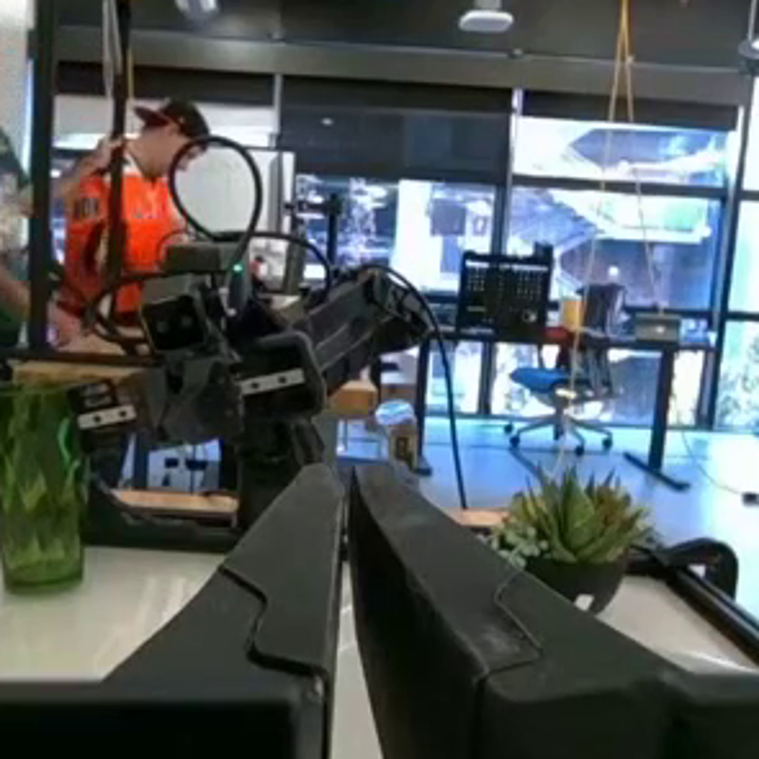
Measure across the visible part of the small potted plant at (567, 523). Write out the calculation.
True size ≈ 9.3 cm
Opposite edges: (520, 493), (626, 561)
Size in the image = sqrt((626 - 520)^2 + (561 - 493)^2) = 126 px
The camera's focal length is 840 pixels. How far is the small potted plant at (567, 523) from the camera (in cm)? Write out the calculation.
Distance = focal length * true size / size in the image = 840 * 9.3 / 126 = 62.0 cm
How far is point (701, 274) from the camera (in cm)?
480.5
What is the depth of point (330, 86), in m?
4.675
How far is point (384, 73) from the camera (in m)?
4.607
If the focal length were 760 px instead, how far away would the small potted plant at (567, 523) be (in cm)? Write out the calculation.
Distance = focal length * true size / size in the image = 760 * 9.3 / 126 = 56.1 cm
